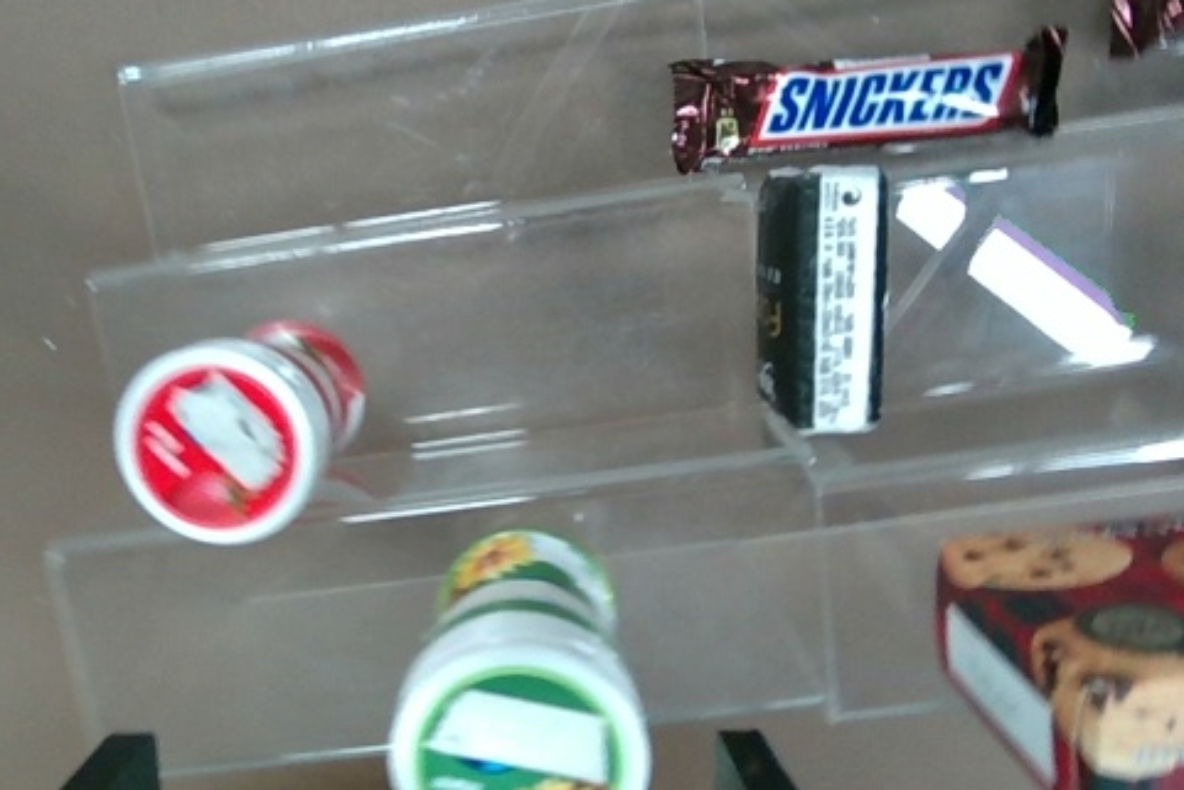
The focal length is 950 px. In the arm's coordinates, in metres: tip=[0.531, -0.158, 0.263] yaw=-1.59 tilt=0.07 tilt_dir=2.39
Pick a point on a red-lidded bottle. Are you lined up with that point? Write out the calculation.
Red-lidded bottle: at (217, 441)
Where the gripper would land: (488, 524)
Error right in the picture ≈ -0.072 m
Error up in the picture ≈ 0.029 m
Picture right, in the arm's axes = (cos(yaw), sin(yaw)) = (cos(-1.59), sin(-1.59)) = (-0.019, -1.000)
Picture up, in the arm's axes = (-sin(yaw), cos(yaw)) = (1.000, -0.019)
Move = error right × picture right + error up × picture up = -0.072 × (-0.019, -1.000) + 0.029 × (1.000, -0.019) = (0.030, 0.071) m
Goal = tip + move = (0.531, -0.158) + (0.030, 0.071) = (0.561, -0.087) m
Distance to move = √(0.030² + 0.071²) = 0.077 m
Lined up (within 0.02 m)? 0.077 ≥ 0.02, so no
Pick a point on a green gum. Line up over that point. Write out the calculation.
Green gum: at (518, 737)
Where the gripper would land: (488, 524)
Error right in the picture ≈ 0.010 m
Error up in the picture ≈ -0.022 m
Picture right, in the arm's axes = (cos(yaw), sin(yaw)) = (cos(-1.59), sin(-1.59)) = (-0.019, -1.000)
Picture up, in the arm's axes = (-sin(yaw), cos(yaw)) = (1.000, -0.019)
Move = error right × picture right + error up × picture up = 0.010 × (-0.019, -1.000) + (-0.022) × (1.000, -0.019) = (-0.022, -0.010) m
Goal = tip + move = (0.531, -0.158) + (-0.022, -0.010) = (0.509, -0.168) m
Distance to move = √((-0.022)² + (-0.010)²) = 0.024 m
Already lined up (within 0.02 m)? 0.024 ≥ 0.02, so no
